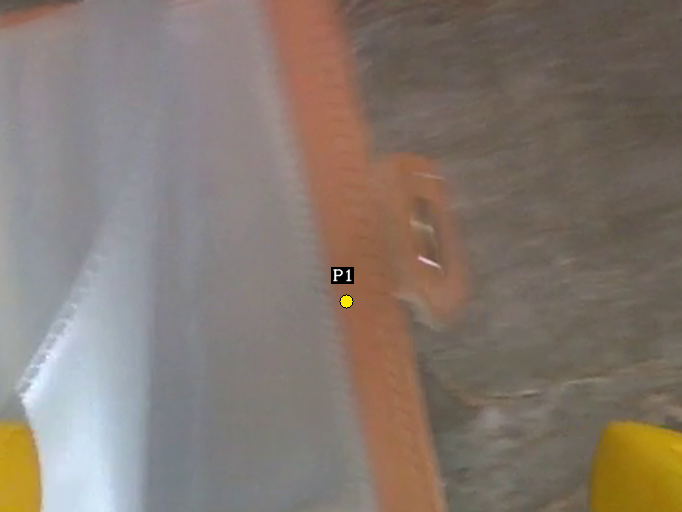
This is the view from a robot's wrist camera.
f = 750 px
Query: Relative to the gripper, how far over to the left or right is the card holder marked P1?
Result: Right by 0.5 centimetres.
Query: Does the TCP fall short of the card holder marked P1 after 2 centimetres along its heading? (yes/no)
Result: Yes.
